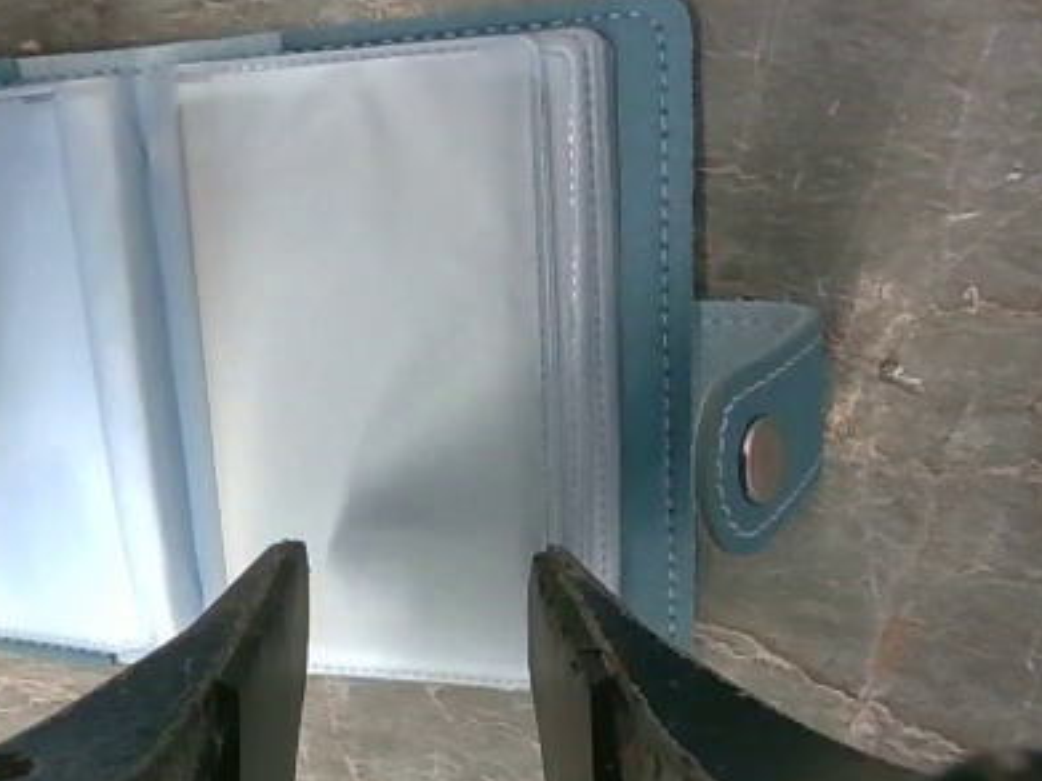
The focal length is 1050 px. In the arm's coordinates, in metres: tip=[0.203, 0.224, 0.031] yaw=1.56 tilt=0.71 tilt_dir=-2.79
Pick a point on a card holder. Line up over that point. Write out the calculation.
Card holder: at (342, 291)
Going straight down, the gripper lands at: (440, 542)
Error right in the image ~ -0.014 m
Error up in the image ~ 0.039 m
Image right, in the arm's axes = (cos(yaw), sin(yaw)) = (cos(1.56), sin(1.56)) = (0.011, 1.000)
Image up, in the arm's axes = (-sin(yaw), cos(yaw)) = (-1.000, 0.011)
Move = error right * image right + error up * image up = -0.014 * (0.011, 1.000) + 0.039 * (-1.000, 0.011) = (-0.039, -0.014) m
New position = tip + move = (0.203, 0.224) + (-0.039, -0.014) = (0.164, 0.210) m
Distance to move = sqrt((-0.039)**2 + (-0.014)**2) = 0.041 m
Lined up before moving (within 0.02 m)? 0.041 >= 0.02, so no
